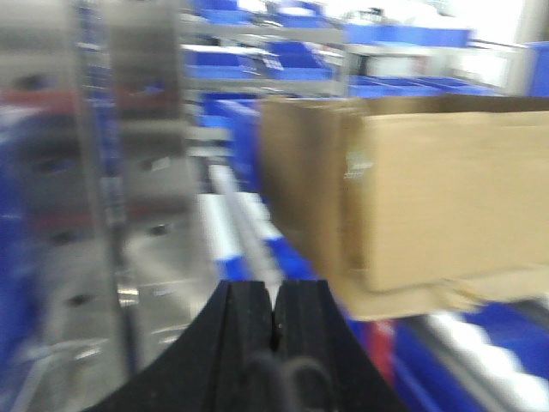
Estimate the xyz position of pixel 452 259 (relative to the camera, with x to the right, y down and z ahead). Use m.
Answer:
(0.168, 0.064, 0.381)

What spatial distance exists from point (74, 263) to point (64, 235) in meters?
0.02

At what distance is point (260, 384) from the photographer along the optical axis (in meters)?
0.07

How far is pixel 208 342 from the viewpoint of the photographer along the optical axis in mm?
82

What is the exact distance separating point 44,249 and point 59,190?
4.4 cm

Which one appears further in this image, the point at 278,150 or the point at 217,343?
the point at 278,150

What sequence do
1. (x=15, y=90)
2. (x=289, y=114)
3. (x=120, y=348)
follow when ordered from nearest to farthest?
1. (x=15, y=90)
2. (x=120, y=348)
3. (x=289, y=114)

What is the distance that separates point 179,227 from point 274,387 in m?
0.24

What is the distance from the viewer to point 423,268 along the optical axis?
37.2 centimetres

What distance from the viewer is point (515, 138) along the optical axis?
36.9 centimetres

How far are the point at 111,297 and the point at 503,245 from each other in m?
0.35

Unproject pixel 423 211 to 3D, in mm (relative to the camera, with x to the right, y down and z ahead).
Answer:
(133, 20, 356)

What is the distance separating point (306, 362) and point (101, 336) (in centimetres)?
28.0

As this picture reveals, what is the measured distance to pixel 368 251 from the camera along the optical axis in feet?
1.18

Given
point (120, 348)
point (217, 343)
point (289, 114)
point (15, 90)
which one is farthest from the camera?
point (289, 114)

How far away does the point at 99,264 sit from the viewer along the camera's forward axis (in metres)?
0.29

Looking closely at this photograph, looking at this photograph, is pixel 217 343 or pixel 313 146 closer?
pixel 217 343

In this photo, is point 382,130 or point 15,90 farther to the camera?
point 382,130

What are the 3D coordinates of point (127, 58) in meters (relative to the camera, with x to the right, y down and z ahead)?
(-0.078, -0.074, 0.243)

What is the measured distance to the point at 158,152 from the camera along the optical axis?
10.62 inches

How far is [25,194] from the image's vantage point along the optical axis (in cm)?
25.4

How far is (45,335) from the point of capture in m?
0.30

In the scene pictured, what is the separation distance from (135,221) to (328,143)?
0.605ft
